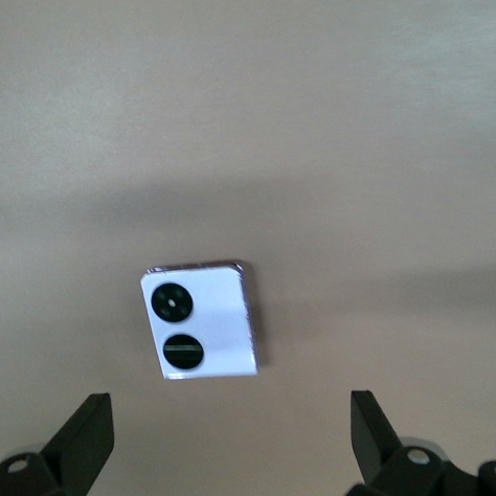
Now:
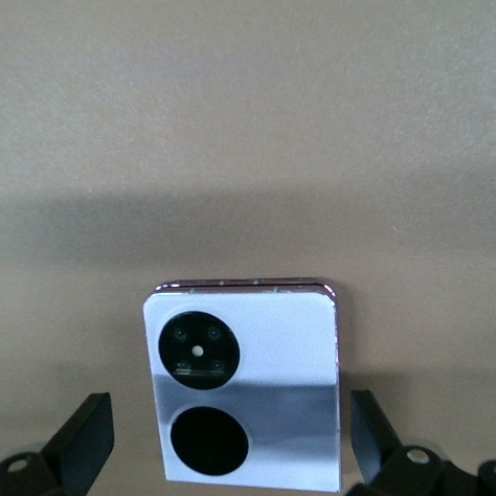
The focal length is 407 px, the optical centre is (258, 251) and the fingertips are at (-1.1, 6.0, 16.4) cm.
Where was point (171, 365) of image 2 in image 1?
[158, 312]
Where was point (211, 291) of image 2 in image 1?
[176, 270]
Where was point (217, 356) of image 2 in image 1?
[182, 305]
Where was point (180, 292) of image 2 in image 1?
[159, 272]
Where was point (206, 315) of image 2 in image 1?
[174, 284]
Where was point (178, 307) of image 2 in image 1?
[160, 280]
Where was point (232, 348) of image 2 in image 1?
[189, 300]
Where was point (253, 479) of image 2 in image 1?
[211, 367]
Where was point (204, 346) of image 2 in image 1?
[175, 301]
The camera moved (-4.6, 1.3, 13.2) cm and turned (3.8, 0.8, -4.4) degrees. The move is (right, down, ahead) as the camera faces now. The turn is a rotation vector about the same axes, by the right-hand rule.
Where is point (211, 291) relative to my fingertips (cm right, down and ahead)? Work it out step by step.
In image 1: (176, 270)
Lens distortion: small
Corrected for the turn = (176, 270) rotated by (-3.8, -0.8, 4.4) degrees = (167, 291)
Shift in x = 167 − 211 = -44 px
Pixels from centre = 167 − 258 = -91 px
Depth = (focal length × move right − pixels from centre × move ahead) / shift = (407 × (-4.6) − (-91) × 13.2) / (-44) = (-1872.2 − (-1201.2)) / (-44) = -671 / (-44) = 15.2 cm
Right of the camera = (x − centre x) × depth / focal length = (211 − 258) × 15.2 / 407 = -1.8 cm
Down from the camera = (y − centre y) × depth / focal length = (291 − 251) × 15.2 / 407 = 1.5 cm
From the fingertips = (right, down, depth) − fingertips = (-1.8, 1.5, 15.2) − (-1.1, 6.0, 16.4) = (-0.7, -4.5, -1.2) cm
If I closed now, would that point be between the fingertips? no
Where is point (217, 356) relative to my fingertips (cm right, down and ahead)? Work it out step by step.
In image 1: (182, 305)
Lens distortion: small
Corrected for the turn = (182, 305) rotated by (-3.8, -0.8, 4.4) degrees = (170, 327)
Shift in x = 170 − 217 = -47 px
Pixels from centre = 170 − 258 = -88 px
Depth = (focal length × move right − pixels from centre × move ahead) / shift = (407 × (-4.6) − (-88) × 13.2) / (-47) = (-1872.2 − (-1161.6)) / (-47) = -710.6 / (-47) = 15.1 cm
Right of the camera = (x − centre x) × depth / focal length = (217 − 258) × 15.1 / 407 = -1.5 cm
Down from the camera = (y − centre y) × depth / focal length = (356 − 251) × 15.1 / 407 = 3.9 cm
From the fingertips = (right, down, depth) − fingertips = (-1.5, 3.9, 15.1) − (-1.1, 6.0, 16.4) = (-0.4, -2.1, -1.3) cm
If I closed now, would that point be between the fingertips? no
